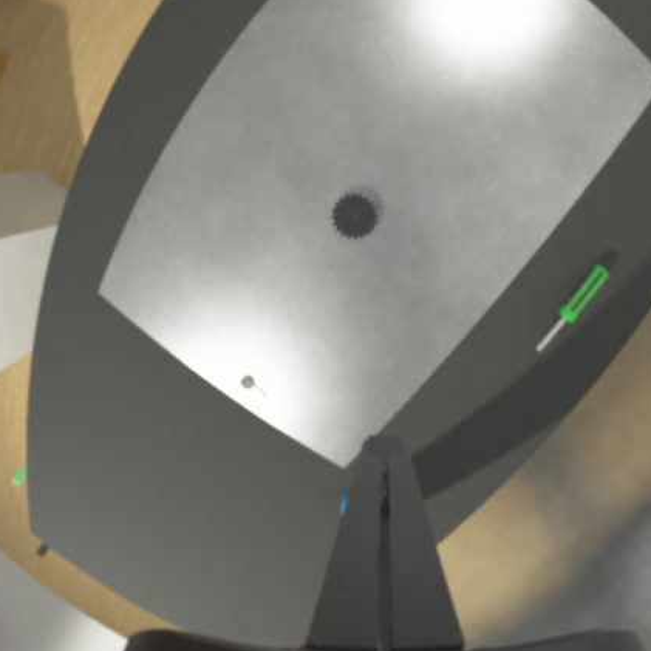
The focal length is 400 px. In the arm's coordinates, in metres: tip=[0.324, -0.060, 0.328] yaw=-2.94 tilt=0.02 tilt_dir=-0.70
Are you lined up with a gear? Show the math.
Gear: at (351, 223)
Going straight down, the gripper lands at: (388, 275)
Gap right in the image: about -0.037 m
Gap up in the image: about 0.055 m
Image right, in the arm's axes = (cos(yaw), sin(yaw)) = (cos(-2.94), sin(-2.94)) = (-0.980, -0.200)
Image up, in the arm's axes = (-sin(yaw), cos(yaw)) = (0.200, -0.980)
Move = gap right * image right + gap up * image up = -0.037 * (-0.980, -0.200) + 0.055 * (0.200, -0.980) = (0.047, -0.046) m
Target = tip + move = (0.324, -0.060) + (0.047, -0.046) = (0.371, -0.106) m
Distance to move = sqrt(0.047^2 + (-0.046)^2) = 0.066 m
Lined up (within 0.02 m)? 0.066 >= 0.02, so no
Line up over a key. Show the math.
Key: at (251, 385)
Going straight down, the gripper lands at: (388, 275)
Gap right in the image: about -0.165 m
Gap up in the image: about -0.135 m
Image right, in the arm's axes = (cos(yaw), sin(yaw)) = (cos(-2.94), sin(-2.94)) = (-0.980, -0.200)
Image up, in the arm's axes = (-sin(yaw), cos(yaw)) = (0.200, -0.980)
Move = gap right * image right + gap up * image up = -0.165 * (-0.980, -0.200) + (-0.135) * (0.200, -0.980) = (0.135, 0.165) m
Target = tip + move = (0.324, -0.060) + (0.135, 0.165) = (0.459, 0.105) m
Distance to move = sqrt(0.135^2 + 0.165^2) = 0.213 m
Lined up before moving (within 0.02 m)? 0.213 >= 0.02, so no
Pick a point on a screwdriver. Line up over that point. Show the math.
Screwdriver: at (579, 299)
Going straight down, the gripper lands at: (388, 275)
Gap right in the image: about 0.211 m
Gap up in the image: about -0.020 m
Image right, in the arm's axes = (cos(yaw), sin(yaw)) = (cos(-2.94), sin(-2.94)) = (-0.980, -0.200)
Image up, in the arm's axes = (-sin(yaw), cos(yaw)) = (0.200, -0.980)
Move = gap right * image right + gap up * image up = 0.211 * (-0.980, -0.200) + (-0.020) * (0.200, -0.980) = (-0.211, -0.023) m
Target = tip + move = (0.324, -0.060) + (-0.211, -0.023) = (0.113, -0.083) m
Distance to move = sqrt((-0.211)^2 + (-0.023)^2) = 0.212 m
Lined up before moving (within 0.02 m)? 0.212 >= 0.02, so no
